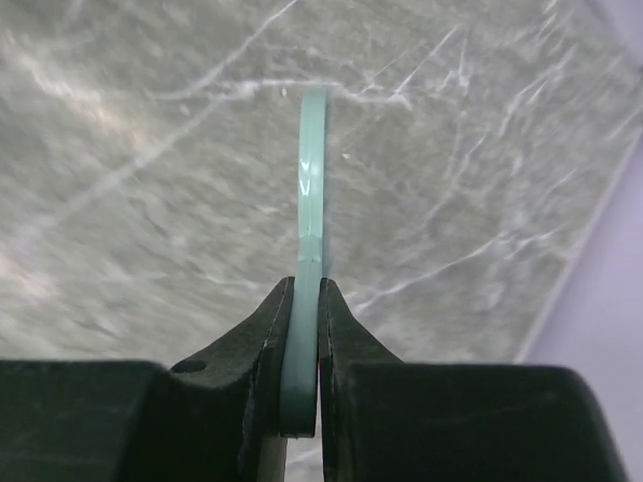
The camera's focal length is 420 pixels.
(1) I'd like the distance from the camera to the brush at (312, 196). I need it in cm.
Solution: 16.1 cm
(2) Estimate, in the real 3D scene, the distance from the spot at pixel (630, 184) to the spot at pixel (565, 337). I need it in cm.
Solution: 18.7 cm
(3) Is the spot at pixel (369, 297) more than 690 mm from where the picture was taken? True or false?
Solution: false
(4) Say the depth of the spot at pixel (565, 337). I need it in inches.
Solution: 17.5 in
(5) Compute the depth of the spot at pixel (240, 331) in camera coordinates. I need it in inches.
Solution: 3.7 in
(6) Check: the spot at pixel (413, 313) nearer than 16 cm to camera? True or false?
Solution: false
